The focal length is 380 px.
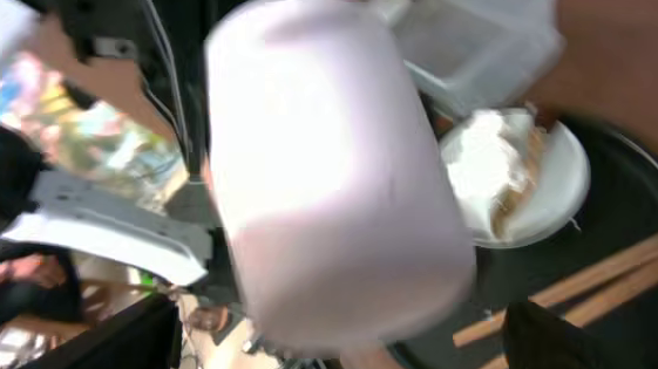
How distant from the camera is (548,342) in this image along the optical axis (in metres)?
0.074

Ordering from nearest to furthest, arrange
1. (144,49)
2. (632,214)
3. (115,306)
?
(144,49), (632,214), (115,306)

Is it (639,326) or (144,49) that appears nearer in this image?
(144,49)

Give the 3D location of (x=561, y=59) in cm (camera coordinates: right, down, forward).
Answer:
(32.4, -17.5, 51.6)

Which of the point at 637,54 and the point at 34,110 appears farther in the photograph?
the point at 34,110

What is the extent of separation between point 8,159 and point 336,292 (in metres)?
0.398

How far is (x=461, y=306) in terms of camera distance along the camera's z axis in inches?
17.39

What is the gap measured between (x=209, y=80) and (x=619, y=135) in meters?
0.465

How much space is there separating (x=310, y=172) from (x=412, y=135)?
2.8 centimetres

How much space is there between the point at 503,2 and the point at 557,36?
96 millimetres

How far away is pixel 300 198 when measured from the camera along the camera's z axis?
0.085 meters

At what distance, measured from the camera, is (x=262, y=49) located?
10.4 centimetres

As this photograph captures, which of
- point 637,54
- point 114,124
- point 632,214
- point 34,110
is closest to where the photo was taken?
point 632,214

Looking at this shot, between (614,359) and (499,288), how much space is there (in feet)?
1.320

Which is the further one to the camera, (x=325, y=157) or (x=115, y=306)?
(x=115, y=306)

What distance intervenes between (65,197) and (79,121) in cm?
218.2

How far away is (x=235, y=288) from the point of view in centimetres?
50.2

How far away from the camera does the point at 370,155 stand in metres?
0.087

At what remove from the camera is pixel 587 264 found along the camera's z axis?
38.9 cm

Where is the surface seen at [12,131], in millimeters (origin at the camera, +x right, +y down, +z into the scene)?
(-304, -51, 368)

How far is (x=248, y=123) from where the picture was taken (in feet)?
0.322

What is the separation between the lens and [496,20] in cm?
60.4

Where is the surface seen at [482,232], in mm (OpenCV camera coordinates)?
(187, 58, 460)
